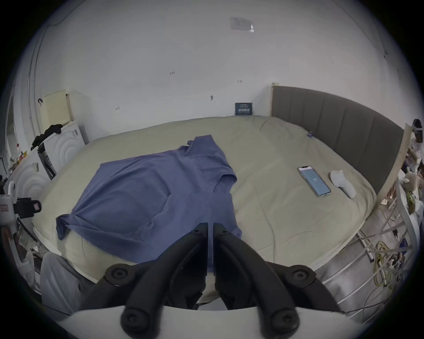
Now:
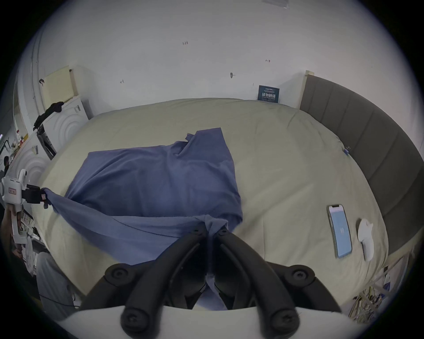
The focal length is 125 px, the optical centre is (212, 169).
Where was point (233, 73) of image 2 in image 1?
[213, 96]
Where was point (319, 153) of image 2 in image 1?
[286, 140]
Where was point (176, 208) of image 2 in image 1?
[191, 180]
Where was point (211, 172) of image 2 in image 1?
[211, 159]
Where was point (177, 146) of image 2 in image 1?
[182, 149]
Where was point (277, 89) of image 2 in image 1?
[251, 103]
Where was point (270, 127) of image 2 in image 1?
[247, 131]
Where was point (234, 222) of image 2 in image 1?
[232, 182]
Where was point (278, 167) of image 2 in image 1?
[255, 152]
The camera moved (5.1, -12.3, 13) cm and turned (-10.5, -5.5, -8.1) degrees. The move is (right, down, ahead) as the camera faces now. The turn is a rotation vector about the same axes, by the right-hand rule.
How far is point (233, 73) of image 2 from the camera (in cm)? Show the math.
In image 1: (213, 96)
Lens distortion: too large to triangulate
Depth ≈ 74.5 cm
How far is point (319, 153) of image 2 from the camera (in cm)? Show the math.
In image 1: (286, 140)
Lens distortion: too large to triangulate
Depth ≈ 35.5 cm
